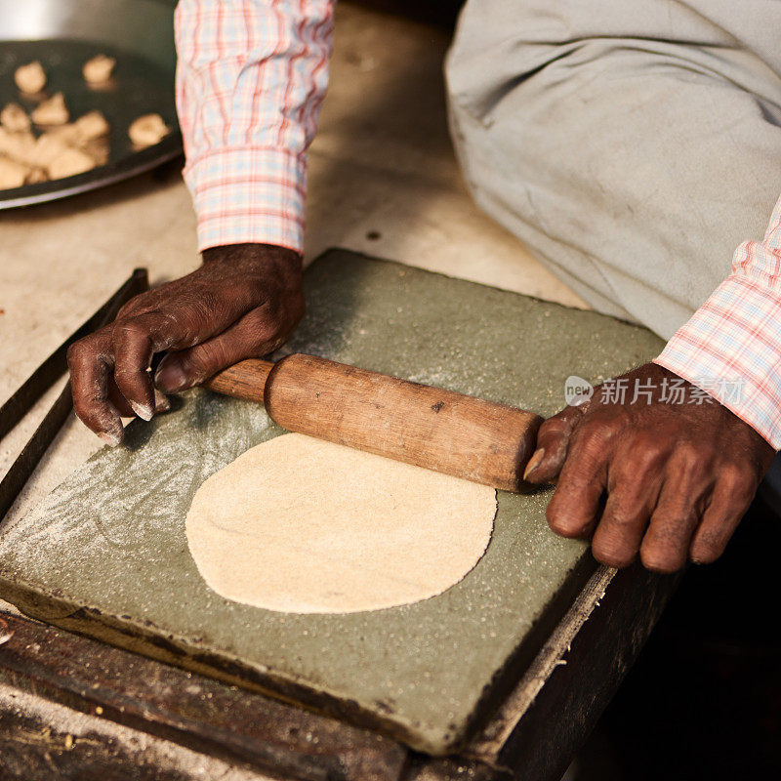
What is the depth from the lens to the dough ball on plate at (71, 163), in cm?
241.6
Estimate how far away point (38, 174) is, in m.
2.426
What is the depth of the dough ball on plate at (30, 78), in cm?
281.2
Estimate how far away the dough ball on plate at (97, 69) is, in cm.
288.9
